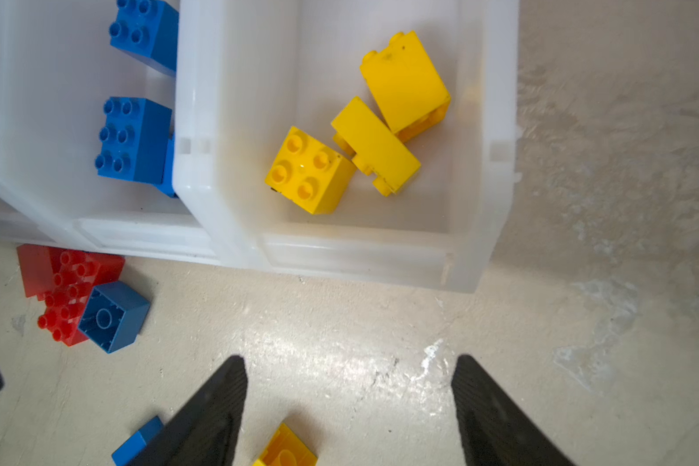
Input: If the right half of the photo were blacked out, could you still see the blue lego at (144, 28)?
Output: Yes.
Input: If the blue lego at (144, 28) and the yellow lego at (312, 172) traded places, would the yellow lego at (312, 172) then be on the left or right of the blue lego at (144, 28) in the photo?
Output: Left.
